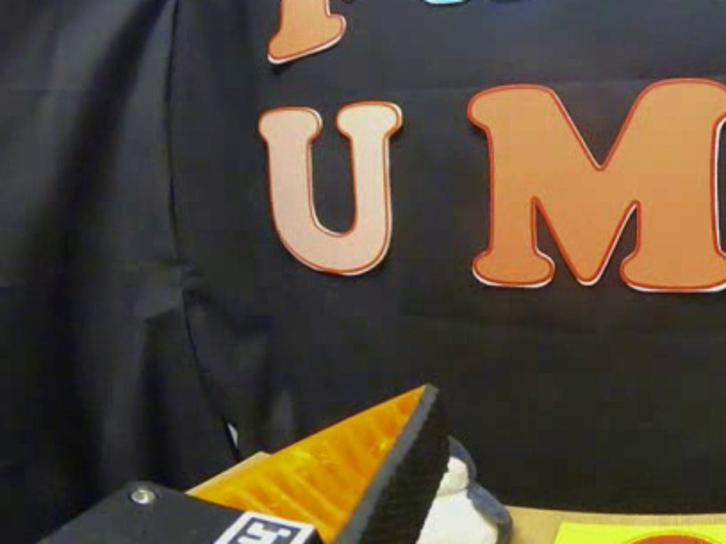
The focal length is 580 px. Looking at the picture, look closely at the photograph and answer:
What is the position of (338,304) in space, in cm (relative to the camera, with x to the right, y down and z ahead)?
(-4.4, 6.1, 97.6)

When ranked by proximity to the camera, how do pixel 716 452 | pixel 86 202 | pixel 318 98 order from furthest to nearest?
pixel 86 202 → pixel 318 98 → pixel 716 452

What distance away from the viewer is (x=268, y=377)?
3.798 feet

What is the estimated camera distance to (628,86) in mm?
628

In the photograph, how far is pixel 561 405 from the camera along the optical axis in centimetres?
77.1

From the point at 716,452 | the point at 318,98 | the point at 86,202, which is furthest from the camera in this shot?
the point at 86,202

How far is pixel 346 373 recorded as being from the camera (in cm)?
100.1

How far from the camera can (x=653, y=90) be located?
23.95 inches

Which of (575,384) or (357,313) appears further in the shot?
(357,313)

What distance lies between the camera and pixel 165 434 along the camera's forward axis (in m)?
1.14

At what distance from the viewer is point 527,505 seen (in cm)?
83.4

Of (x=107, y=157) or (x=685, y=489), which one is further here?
(x=107, y=157)

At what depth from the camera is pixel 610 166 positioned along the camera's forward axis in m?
0.66

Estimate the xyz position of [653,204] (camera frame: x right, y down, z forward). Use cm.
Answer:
(34.9, -8.8, 64.1)

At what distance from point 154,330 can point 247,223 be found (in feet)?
1.07

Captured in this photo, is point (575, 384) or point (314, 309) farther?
point (314, 309)

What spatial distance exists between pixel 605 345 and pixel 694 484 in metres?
0.27

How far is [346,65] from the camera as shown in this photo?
34.53 inches

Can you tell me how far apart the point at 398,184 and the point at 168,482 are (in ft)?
2.89

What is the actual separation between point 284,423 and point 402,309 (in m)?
0.46

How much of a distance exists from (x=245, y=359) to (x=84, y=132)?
0.58 meters

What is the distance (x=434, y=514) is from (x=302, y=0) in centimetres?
90.1

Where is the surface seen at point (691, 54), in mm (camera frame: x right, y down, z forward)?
(385, -297, 574)
